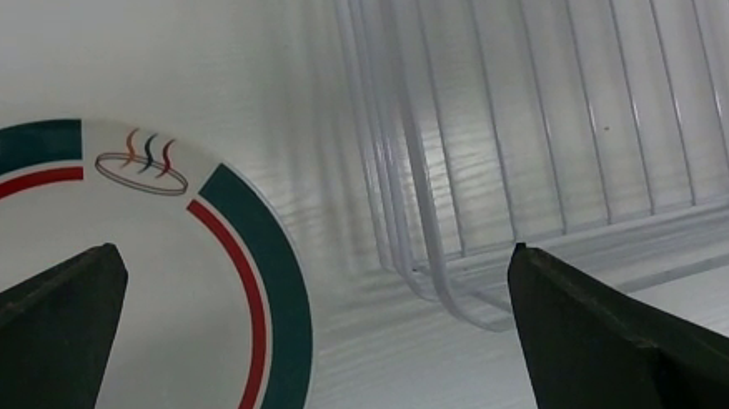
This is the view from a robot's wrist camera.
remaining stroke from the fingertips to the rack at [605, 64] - 8.6 inches
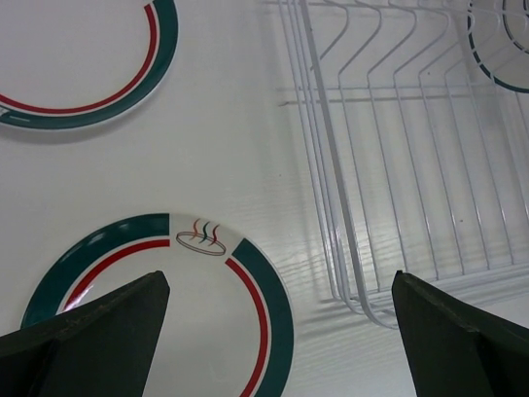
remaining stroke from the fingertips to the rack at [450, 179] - 8.6 inches
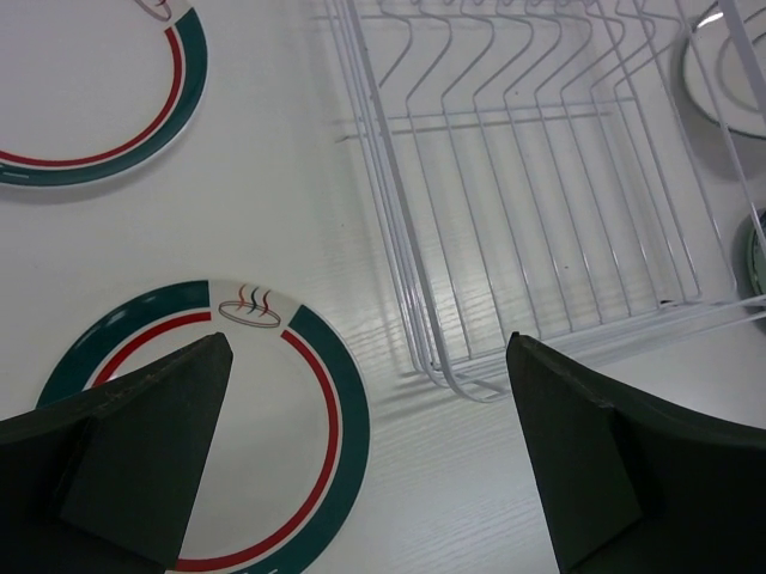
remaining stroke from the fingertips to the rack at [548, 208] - 9.2 inches
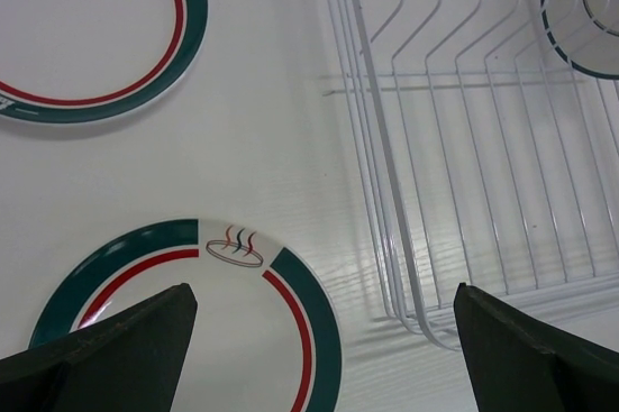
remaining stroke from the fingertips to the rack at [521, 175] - 8.7 inches
